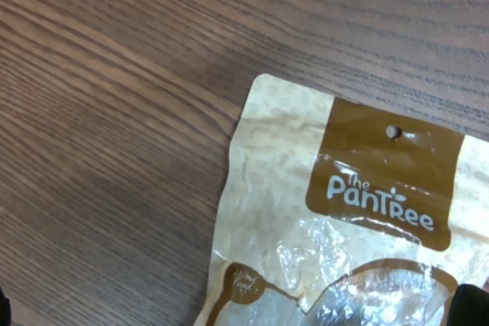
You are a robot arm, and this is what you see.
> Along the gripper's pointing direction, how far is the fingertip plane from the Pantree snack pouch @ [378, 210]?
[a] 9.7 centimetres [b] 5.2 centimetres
[a]
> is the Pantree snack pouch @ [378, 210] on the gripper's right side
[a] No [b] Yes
[b]
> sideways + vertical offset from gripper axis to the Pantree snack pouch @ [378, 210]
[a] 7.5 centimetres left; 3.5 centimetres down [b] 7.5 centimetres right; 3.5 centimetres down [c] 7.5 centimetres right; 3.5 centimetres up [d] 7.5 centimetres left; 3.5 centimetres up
[b]
